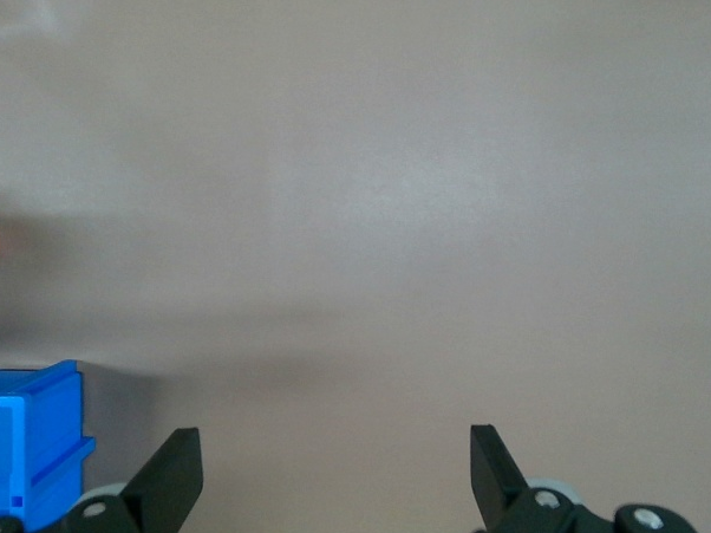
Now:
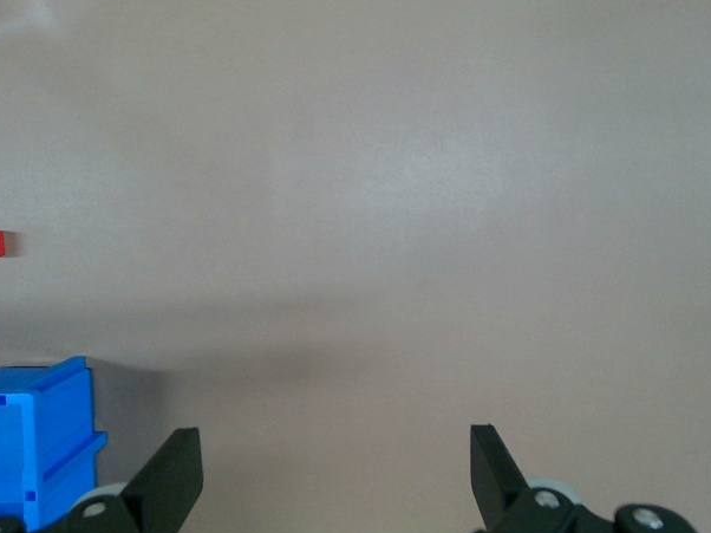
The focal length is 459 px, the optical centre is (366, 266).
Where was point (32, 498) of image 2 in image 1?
[19, 503]
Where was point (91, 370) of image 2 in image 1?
[82, 374]
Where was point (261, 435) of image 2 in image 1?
[252, 442]
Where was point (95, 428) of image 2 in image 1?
[83, 433]
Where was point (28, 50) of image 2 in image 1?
[31, 52]
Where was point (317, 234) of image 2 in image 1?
[314, 243]
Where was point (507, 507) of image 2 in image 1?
on the gripper
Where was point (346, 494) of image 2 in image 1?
[336, 503]
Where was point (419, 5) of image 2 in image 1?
[420, 22]
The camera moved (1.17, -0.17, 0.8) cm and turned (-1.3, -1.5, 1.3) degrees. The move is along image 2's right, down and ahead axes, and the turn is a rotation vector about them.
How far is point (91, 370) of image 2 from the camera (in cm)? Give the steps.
Same point in image 1: (82, 374)
Lens distortion: small
Without the rotation = (82, 374) rotated by (1.3, 1.5, -1.3) degrees = (102, 368)
Parallax in x = 102 − 91 = 11 px
Pixels from centre = 102 − 366 = -264 px
Depth = (focal length × move right − pixels from centre × move ahead) / parallax = (459 × 1.17 − (-264) × 0.8) / 11 = (537.03 − (-211.2)) / 11 = 748.23 / 11 = 68.0 cm
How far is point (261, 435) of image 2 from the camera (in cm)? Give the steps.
Same point in image 1: (252, 442)
Lens distortion: small
Without the rotation = (252, 442) rotated by (1.3, 1.5, -1.3) degrees = (269, 432)
Parallax in x = 269 − 261 = 8 px, too small to triangulate
Depth ≈ 68.6 cm
